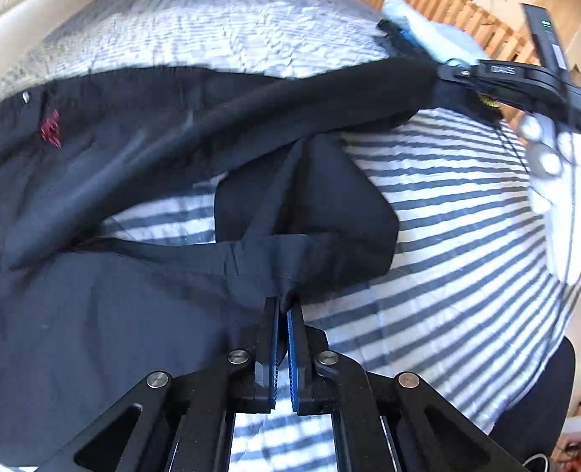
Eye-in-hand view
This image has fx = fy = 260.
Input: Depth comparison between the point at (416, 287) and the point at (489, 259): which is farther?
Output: The point at (489, 259).
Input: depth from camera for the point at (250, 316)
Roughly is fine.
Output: Approx. 17 cm.
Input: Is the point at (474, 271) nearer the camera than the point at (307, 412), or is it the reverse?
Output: The point at (307, 412).
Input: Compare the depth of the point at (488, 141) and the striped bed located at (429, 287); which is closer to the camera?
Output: The striped bed located at (429, 287).
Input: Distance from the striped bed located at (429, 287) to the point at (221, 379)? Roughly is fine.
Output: Approx. 22 cm.
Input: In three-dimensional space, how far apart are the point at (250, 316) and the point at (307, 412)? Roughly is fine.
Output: Approx. 11 cm.
